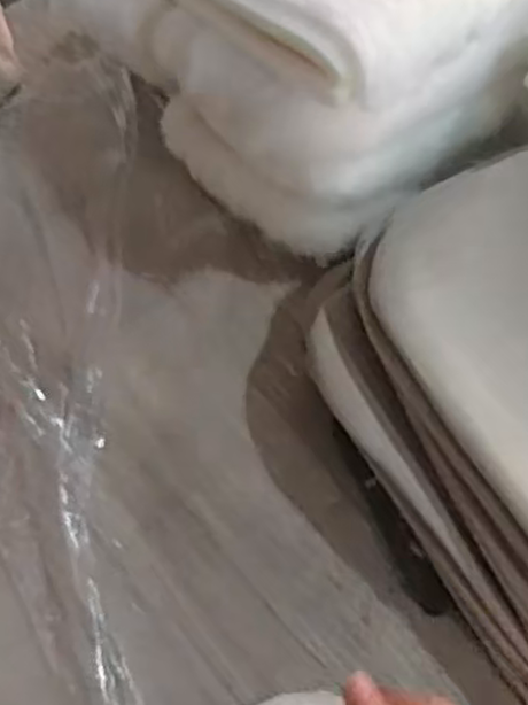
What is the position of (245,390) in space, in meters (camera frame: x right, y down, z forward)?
(-0.016, 0.031, 0.727)

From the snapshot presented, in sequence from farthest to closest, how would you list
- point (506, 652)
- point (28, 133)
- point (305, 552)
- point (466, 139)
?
1. point (28, 133)
2. point (466, 139)
3. point (305, 552)
4. point (506, 652)

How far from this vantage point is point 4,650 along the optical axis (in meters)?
0.638

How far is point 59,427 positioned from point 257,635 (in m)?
0.225

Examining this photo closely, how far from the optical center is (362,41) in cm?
58.5

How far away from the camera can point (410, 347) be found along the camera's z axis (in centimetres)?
60.8

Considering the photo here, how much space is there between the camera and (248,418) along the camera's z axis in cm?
71.5

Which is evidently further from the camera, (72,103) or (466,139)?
(72,103)

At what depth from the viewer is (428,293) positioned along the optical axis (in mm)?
638

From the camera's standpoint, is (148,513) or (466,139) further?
(466,139)

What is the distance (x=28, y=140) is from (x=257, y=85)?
1.002ft

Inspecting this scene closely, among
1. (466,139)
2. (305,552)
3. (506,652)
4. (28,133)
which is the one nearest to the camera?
(506,652)

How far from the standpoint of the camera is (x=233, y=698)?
2.026ft

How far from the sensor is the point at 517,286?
644mm

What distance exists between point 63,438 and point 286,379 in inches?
7.43

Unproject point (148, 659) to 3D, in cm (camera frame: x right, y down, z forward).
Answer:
(-8.2, 21.7, 62.7)

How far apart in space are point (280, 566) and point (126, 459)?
14.9 centimetres

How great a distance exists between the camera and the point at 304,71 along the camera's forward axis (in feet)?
2.034

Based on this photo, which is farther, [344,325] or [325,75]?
[344,325]

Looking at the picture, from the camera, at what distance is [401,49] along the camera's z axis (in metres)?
0.593

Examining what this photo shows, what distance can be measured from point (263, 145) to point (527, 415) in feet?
0.942

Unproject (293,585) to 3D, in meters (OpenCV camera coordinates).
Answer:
(0.021, 0.169, 0.646)

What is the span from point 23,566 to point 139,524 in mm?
93
